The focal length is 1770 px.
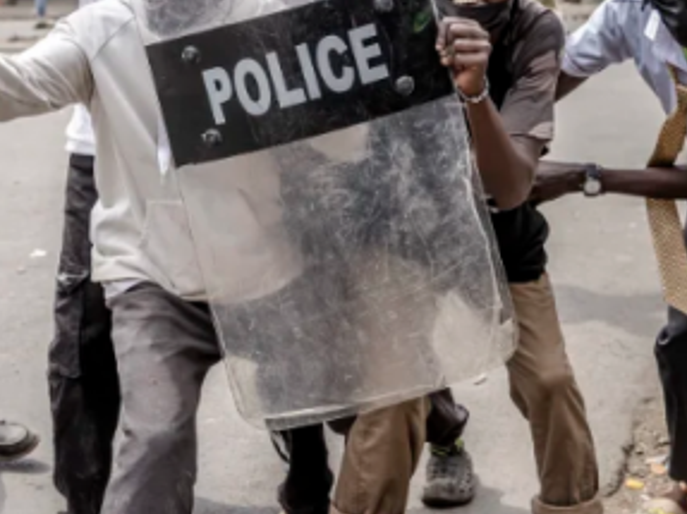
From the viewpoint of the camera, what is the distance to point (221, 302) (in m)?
3.28

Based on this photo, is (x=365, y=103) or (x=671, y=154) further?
(x=671, y=154)

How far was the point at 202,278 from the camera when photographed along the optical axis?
336 centimetres

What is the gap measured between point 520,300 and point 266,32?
91 cm

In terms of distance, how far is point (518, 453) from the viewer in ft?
16.7

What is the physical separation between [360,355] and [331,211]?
280 mm

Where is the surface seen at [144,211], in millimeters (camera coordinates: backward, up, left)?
(-3479, 90, 392)

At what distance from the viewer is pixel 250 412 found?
10.8ft

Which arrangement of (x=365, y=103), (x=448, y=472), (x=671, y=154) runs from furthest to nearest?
(x=448, y=472) → (x=671, y=154) → (x=365, y=103)

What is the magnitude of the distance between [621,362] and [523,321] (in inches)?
90.6

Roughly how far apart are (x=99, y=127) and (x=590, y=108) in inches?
337

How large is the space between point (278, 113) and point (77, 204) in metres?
1.08

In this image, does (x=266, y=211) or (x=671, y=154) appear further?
(x=671, y=154)

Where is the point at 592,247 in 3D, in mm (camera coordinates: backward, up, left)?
(-7640, 41, -1061)

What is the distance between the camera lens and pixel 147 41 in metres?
3.14

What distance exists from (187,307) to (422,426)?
1.84 ft

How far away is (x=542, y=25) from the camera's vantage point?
143 inches

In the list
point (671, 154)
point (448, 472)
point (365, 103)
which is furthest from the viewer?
point (448, 472)

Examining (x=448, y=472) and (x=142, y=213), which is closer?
(x=142, y=213)

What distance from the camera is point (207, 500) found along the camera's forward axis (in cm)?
473

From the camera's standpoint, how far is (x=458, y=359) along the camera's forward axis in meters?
3.34

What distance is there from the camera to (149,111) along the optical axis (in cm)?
340

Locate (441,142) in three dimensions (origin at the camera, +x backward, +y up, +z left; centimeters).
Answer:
(-322, 21, -18)
